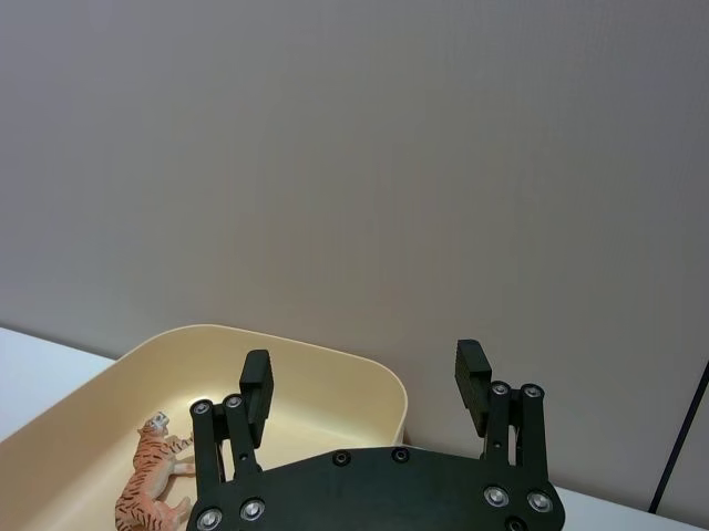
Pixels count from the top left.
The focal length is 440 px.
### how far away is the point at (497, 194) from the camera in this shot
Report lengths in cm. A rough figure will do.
27 centimetres.

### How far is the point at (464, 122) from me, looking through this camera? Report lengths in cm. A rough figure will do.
Maybe 26 centimetres.

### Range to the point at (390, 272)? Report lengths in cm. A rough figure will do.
The depth is 32 centimetres.

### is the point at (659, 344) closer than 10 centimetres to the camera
no

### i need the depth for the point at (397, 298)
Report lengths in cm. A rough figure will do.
The point at (397, 298) sits about 33 centimetres away.

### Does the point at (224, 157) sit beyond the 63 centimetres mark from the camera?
no

